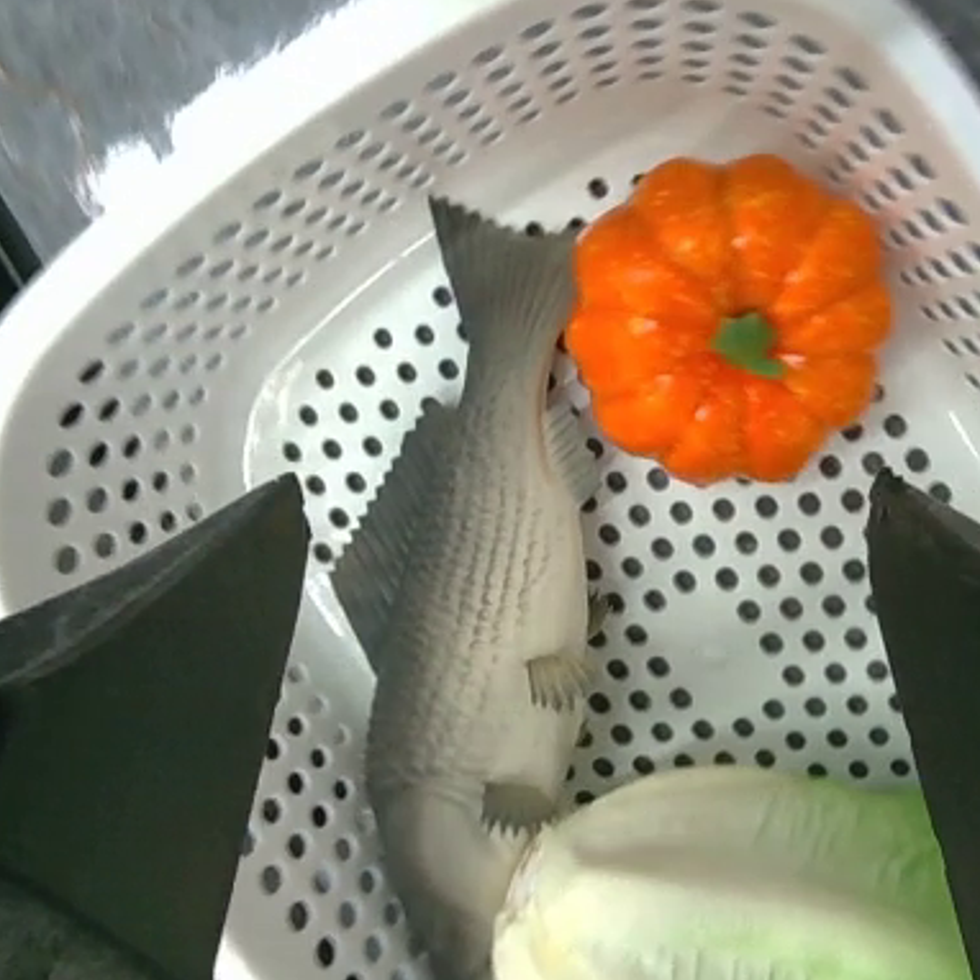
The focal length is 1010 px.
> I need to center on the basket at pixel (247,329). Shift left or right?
left
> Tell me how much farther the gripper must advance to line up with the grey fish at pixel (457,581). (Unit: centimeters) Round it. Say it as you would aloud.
five centimetres
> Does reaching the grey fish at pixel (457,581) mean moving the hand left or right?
left
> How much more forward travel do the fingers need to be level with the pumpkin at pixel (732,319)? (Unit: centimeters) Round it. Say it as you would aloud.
seven centimetres
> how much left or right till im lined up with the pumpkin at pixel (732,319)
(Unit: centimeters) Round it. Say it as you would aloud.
three centimetres to the right
